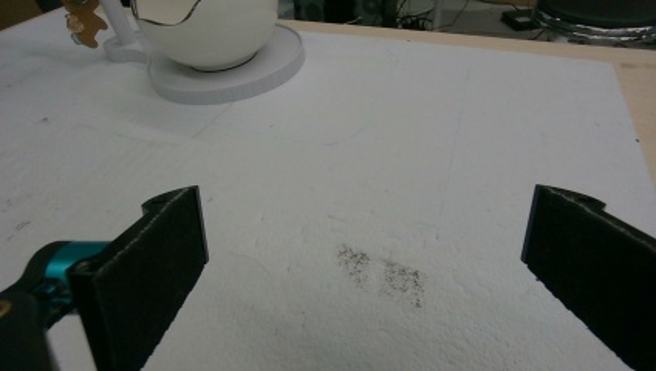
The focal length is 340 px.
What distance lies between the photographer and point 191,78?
1.076 ft

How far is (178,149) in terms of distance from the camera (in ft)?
0.89

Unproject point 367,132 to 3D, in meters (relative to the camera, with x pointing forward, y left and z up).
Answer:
(0.269, -0.032, 0.042)

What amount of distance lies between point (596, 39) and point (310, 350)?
1057mm

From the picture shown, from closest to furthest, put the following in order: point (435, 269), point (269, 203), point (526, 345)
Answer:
point (526, 345) → point (435, 269) → point (269, 203)

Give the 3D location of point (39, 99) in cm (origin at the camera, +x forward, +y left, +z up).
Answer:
(34.9, 30.2, 8.9)

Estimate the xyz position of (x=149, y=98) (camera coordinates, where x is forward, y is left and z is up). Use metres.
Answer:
(0.334, 0.178, 0.087)

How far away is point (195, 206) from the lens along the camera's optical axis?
9.0 centimetres

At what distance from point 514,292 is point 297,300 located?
11.1 centimetres

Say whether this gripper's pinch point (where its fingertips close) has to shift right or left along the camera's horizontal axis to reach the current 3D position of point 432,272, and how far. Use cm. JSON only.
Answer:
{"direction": "right", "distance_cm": 4.8}

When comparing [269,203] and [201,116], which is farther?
[201,116]

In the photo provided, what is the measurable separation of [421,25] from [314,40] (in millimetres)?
1753

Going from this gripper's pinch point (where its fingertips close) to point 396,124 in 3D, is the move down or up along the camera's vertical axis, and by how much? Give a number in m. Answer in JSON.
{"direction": "up", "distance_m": 0.056}

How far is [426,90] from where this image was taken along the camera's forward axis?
30.6 cm

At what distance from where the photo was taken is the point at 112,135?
11.54 inches

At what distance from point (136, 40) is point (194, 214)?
417mm

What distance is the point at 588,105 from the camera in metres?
0.27

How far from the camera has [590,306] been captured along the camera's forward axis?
73 mm

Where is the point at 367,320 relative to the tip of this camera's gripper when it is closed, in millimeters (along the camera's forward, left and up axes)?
(53, -11, -60)

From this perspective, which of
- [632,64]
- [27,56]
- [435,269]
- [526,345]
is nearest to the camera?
[526,345]

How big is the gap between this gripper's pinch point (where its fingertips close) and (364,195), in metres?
0.11

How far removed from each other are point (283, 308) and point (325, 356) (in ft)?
0.10

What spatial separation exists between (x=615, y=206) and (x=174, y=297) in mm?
245

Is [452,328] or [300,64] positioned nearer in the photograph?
[452,328]

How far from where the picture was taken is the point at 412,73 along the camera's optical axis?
1.081 feet

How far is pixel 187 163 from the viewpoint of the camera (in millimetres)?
259

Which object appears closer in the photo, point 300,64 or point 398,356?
point 398,356
